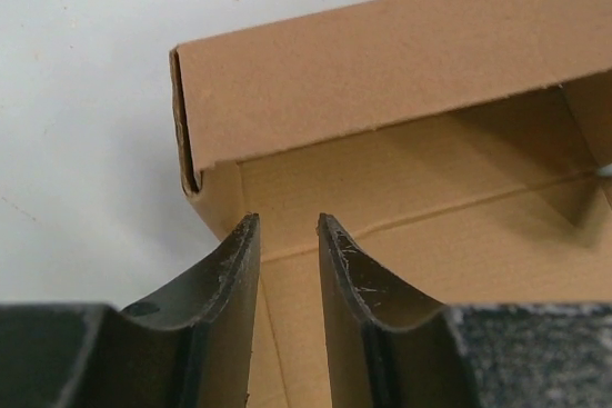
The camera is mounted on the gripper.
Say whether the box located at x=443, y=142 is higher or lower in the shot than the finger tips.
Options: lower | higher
higher
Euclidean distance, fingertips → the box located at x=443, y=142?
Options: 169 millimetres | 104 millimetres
104 millimetres
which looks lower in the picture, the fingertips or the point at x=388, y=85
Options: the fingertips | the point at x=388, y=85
the fingertips
